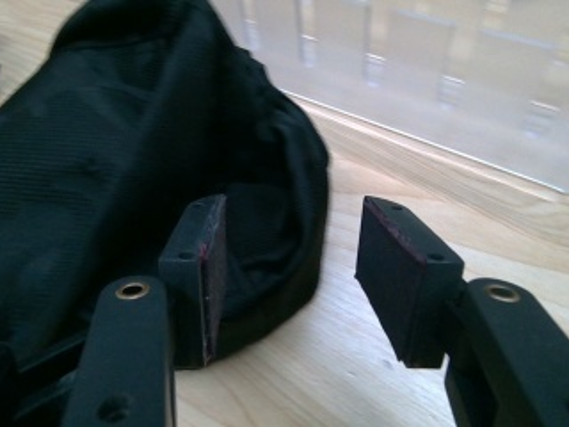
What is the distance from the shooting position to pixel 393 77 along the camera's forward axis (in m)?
0.21

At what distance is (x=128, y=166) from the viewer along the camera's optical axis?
13.2cm

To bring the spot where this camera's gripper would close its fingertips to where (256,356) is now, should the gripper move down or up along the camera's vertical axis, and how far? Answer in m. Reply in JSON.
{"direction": "down", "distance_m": 0.053}

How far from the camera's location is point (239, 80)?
147mm

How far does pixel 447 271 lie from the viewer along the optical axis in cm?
7.4

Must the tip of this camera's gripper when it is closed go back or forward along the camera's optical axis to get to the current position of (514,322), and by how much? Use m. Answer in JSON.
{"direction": "back", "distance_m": 0.050}

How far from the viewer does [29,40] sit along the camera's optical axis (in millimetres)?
305

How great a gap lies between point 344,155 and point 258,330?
0.382 ft

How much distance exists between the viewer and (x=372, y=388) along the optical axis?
0.503 ft

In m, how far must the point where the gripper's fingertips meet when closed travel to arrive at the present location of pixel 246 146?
0.06

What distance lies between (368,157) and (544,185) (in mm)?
92

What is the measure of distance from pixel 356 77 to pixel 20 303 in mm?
196

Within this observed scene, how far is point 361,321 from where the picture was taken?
0.17 meters

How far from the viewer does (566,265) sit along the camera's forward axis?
0.18m

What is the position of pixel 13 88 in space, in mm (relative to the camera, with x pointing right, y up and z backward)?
(-199, 92, -270)

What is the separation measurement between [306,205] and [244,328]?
0.05m

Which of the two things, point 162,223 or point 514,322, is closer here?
point 514,322

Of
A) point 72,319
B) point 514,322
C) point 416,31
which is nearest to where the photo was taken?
point 514,322

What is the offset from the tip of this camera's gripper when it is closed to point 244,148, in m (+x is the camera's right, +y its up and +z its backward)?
(-0.019, 0.033, -0.044)

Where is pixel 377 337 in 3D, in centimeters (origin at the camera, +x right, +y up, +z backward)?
(3.9, -5.2, -16.5)

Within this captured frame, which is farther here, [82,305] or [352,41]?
[352,41]

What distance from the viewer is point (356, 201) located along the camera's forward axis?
0.21 metres

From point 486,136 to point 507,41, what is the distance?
5.1 centimetres

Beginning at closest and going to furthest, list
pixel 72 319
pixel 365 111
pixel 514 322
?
1. pixel 514 322
2. pixel 72 319
3. pixel 365 111

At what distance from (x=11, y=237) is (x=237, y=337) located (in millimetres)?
90

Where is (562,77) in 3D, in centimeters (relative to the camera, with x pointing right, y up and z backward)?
(12.0, 5.9, -17.3)

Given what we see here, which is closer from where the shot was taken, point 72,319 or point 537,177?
point 72,319
